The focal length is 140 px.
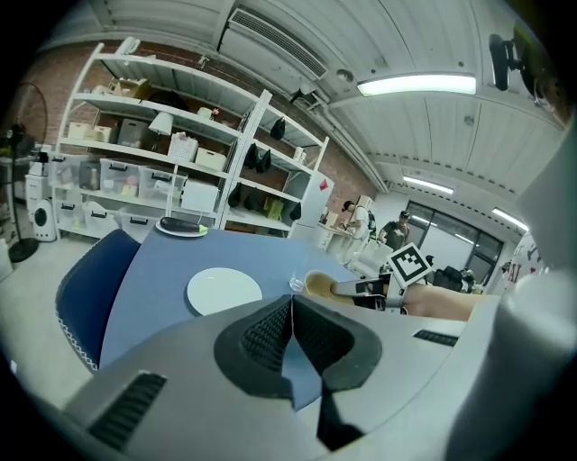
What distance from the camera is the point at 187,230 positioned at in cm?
38.5

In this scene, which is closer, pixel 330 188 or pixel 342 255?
pixel 330 188

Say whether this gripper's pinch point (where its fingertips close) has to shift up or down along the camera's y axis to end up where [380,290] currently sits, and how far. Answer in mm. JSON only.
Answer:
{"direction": "down", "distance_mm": 57}

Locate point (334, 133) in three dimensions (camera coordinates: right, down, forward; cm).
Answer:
(84.4, -174.4, 214.0)

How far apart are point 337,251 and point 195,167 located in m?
3.099

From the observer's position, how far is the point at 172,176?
83.1 cm

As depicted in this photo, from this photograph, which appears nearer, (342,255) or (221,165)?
(221,165)

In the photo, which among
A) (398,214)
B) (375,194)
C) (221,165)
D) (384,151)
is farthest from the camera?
(375,194)

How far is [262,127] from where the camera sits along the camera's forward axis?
5.428ft

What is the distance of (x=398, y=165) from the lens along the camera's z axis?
2.418m

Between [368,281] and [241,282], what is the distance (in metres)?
0.272

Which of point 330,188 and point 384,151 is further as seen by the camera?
point 384,151

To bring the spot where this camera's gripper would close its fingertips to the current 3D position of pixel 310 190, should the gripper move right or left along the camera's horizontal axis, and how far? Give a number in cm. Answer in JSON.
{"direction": "right", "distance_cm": 30.0}

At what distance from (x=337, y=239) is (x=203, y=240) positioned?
302.9 centimetres

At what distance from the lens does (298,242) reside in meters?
0.789

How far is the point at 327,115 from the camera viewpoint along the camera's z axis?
5.695 ft

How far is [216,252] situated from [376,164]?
13.995 feet

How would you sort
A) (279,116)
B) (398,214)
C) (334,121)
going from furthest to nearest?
(398,214), (334,121), (279,116)

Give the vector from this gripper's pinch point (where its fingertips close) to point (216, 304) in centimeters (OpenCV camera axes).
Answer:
(-14.4, 9.1, 10.9)

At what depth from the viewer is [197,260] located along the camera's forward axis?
31.1 cm

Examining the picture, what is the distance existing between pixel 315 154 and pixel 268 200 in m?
1.379

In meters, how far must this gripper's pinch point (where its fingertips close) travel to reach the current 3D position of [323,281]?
0.179

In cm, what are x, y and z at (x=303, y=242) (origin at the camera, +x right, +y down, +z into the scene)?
(8.6, 8.6, 81.1)

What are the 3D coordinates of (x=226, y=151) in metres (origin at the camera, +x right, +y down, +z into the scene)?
(-0.837, -1.035, 1.601)

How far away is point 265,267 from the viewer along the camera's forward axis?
0.414 m

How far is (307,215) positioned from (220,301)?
190.6cm

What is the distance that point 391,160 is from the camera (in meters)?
2.531
